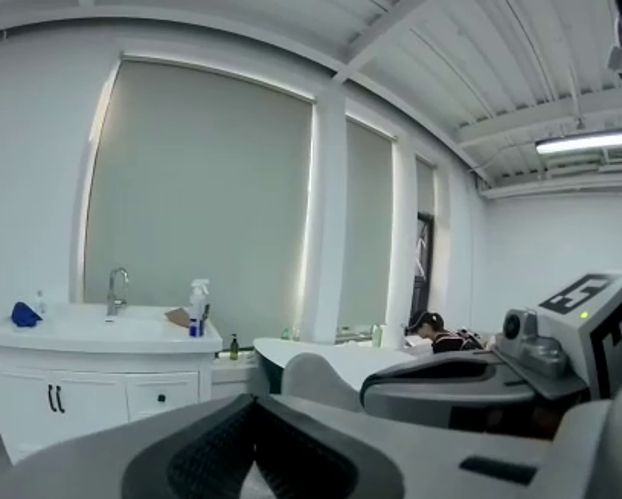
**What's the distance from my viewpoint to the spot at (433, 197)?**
3059 mm

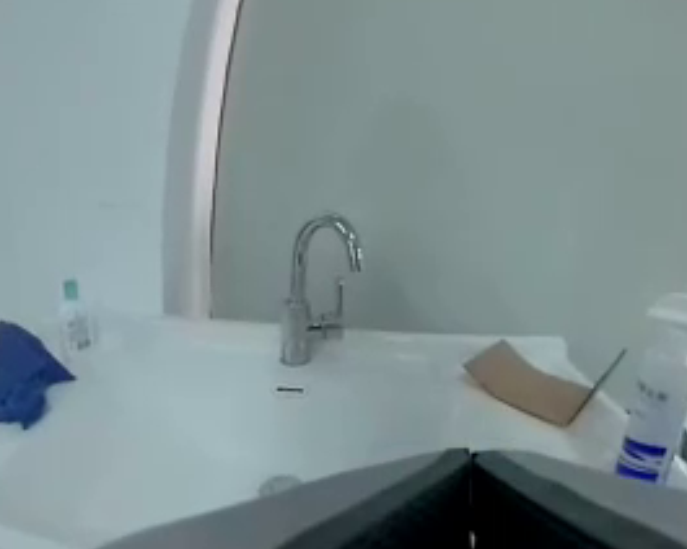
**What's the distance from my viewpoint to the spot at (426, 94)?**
807 mm

